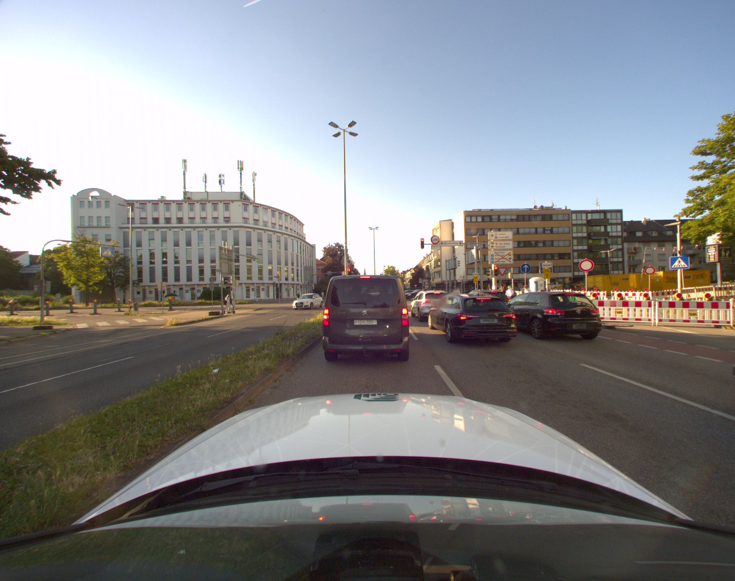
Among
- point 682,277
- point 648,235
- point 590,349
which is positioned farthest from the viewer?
point 648,235

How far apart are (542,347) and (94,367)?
1077 centimetres

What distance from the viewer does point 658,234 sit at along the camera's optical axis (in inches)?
2445

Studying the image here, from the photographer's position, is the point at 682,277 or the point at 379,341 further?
the point at 682,277

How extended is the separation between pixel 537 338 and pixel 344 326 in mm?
6467

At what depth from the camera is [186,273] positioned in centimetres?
5661

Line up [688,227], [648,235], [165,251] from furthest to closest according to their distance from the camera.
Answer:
1. [648,235]
2. [165,251]
3. [688,227]

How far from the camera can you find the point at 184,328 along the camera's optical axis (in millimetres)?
14058

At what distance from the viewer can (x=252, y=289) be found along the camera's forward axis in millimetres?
59676

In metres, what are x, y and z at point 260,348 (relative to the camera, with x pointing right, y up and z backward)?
(-2.65, -1.40, -6.52)

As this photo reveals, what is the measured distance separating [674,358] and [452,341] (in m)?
4.68

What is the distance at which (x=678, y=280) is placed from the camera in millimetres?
34965

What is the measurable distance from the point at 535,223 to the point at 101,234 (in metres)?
88.9

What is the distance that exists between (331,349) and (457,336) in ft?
12.2

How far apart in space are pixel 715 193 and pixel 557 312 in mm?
16370

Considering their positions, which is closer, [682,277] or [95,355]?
[95,355]

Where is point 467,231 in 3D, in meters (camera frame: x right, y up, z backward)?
(20.32, 12.07, -59.20)

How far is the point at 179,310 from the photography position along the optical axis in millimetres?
30562

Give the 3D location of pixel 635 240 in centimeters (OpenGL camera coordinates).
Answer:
(5734, 1042, -6001)

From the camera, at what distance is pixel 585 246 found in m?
60.0

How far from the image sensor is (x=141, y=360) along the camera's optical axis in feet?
22.0

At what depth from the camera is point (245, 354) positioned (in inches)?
235

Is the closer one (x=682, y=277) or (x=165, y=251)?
(x=682, y=277)
